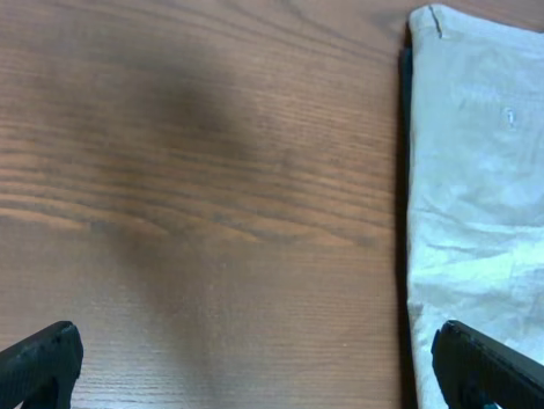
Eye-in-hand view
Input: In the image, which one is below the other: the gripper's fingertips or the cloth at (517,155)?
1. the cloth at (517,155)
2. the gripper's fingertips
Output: 2
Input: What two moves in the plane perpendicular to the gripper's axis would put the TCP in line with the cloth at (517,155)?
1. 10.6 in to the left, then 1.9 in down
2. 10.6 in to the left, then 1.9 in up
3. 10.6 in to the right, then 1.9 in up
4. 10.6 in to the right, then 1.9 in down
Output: 4
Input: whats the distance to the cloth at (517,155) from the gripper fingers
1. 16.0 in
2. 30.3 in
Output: 1
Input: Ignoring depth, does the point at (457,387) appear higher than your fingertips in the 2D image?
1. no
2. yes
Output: 1
